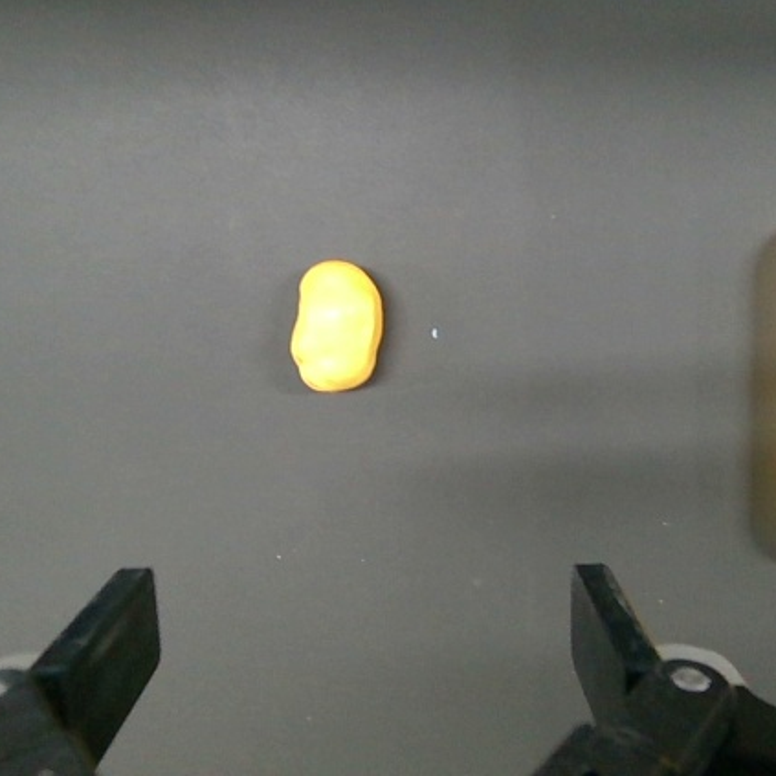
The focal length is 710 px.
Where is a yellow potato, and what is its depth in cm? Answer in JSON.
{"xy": [338, 325], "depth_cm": 49.5}
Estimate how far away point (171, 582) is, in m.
0.58
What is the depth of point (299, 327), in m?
0.51
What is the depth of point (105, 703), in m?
0.13
